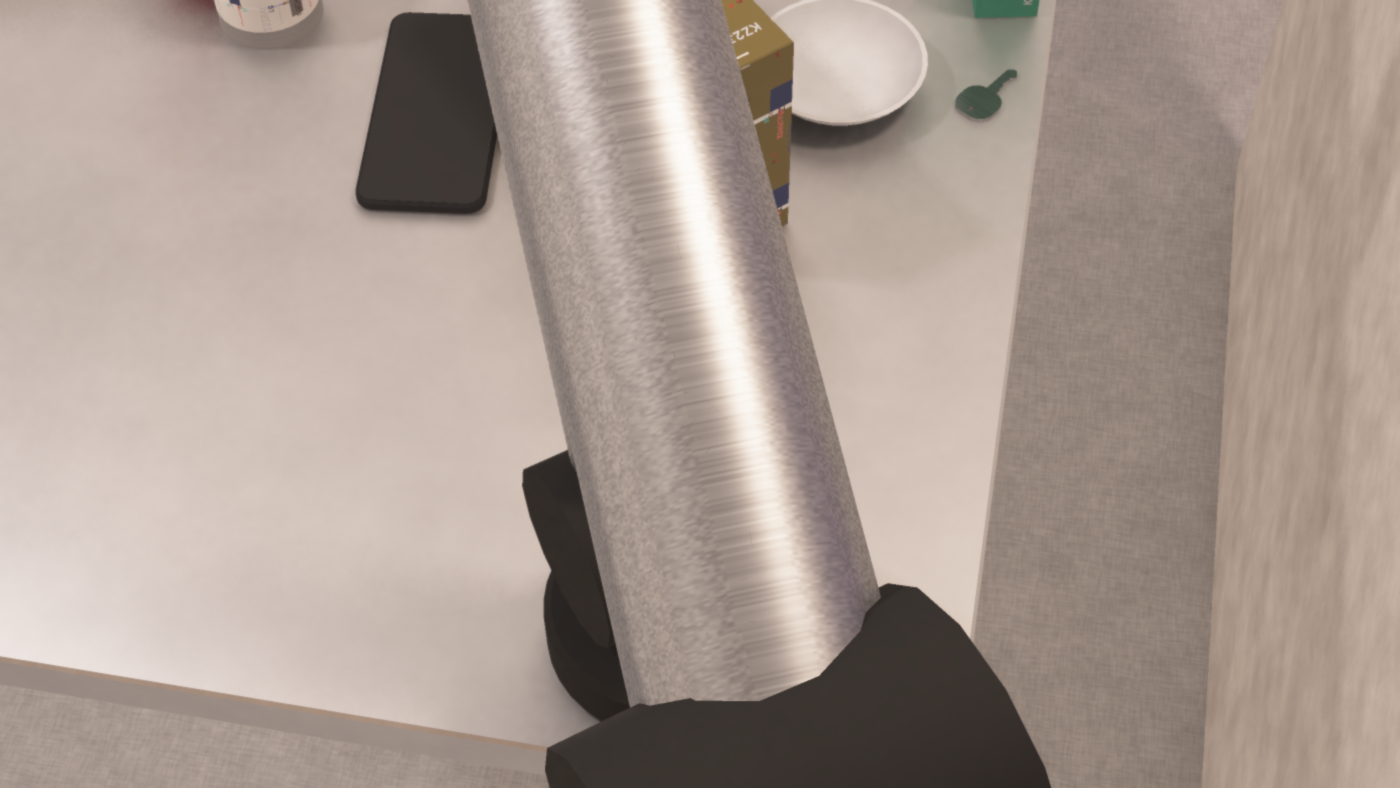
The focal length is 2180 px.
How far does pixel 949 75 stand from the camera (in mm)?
1322

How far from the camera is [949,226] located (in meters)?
1.251

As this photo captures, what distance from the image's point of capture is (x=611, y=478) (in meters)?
0.546

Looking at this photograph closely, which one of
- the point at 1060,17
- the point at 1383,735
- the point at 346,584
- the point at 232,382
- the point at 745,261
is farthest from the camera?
the point at 1060,17

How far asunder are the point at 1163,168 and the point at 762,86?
55.10 inches

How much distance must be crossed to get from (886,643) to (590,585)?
45.3cm

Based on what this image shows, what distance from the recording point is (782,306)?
0.560 m

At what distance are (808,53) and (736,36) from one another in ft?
0.649

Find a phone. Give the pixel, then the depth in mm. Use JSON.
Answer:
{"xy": [429, 120], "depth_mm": 1293}

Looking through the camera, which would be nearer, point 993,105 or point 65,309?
point 65,309

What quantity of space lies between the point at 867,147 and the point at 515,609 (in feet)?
1.210

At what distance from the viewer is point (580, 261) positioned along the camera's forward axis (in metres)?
0.560

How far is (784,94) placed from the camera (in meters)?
1.163

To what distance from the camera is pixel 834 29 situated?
1.333 metres

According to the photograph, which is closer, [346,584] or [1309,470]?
[346,584]

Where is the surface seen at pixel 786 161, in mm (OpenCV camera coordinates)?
(48, -129, 1208)

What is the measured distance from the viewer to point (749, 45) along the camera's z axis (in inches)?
44.62

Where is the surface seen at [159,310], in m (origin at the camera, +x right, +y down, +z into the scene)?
(-0.303, -0.047, 1.220)
